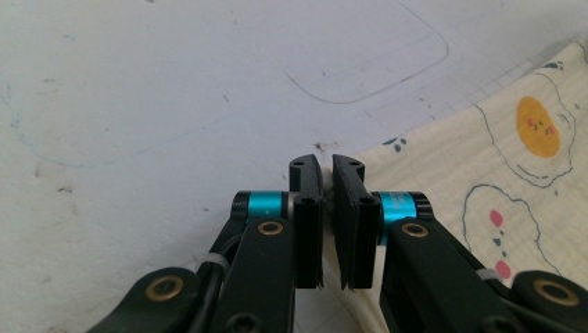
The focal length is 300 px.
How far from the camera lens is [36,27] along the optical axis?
168 millimetres

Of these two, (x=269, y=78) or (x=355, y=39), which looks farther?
(x=355, y=39)

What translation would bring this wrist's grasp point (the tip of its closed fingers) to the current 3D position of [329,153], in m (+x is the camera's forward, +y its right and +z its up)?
(0.044, 0.009, 0.014)

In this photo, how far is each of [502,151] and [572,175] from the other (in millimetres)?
48

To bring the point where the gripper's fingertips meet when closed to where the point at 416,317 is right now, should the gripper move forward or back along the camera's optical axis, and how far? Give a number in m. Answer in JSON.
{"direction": "back", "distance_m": 0.053}

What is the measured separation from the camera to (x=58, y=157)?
129mm

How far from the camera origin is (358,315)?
104 millimetres

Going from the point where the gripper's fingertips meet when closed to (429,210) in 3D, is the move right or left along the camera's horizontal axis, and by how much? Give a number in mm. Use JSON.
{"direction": "right", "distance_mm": 26}

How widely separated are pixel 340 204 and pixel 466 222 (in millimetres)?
90

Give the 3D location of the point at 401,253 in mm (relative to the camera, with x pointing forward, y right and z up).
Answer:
(63, 23, -18)

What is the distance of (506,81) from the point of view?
0.226 m

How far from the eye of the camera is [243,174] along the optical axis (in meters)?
0.141

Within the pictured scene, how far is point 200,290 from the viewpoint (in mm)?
56

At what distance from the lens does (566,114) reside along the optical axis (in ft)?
0.679

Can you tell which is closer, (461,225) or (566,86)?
(461,225)

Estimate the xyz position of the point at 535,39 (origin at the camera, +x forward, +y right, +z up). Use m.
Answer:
(0.272, 0.220, 0.116)

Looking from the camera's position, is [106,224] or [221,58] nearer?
[106,224]

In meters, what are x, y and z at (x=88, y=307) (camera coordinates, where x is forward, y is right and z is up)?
(0.102, -0.071, -0.048)

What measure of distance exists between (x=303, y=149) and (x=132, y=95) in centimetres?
9.2

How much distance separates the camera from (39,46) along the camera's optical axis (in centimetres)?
16.1

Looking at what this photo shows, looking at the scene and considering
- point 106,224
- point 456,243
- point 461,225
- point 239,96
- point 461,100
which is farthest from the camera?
point 461,100

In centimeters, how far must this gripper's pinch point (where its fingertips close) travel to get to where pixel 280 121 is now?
6.1

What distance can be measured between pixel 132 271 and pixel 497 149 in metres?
0.202

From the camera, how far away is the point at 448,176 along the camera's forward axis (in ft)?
0.537

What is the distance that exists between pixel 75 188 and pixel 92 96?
0.052 metres

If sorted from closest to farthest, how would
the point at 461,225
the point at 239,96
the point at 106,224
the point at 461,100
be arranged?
1. the point at 106,224
2. the point at 461,225
3. the point at 239,96
4. the point at 461,100

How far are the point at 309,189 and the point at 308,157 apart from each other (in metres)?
0.023
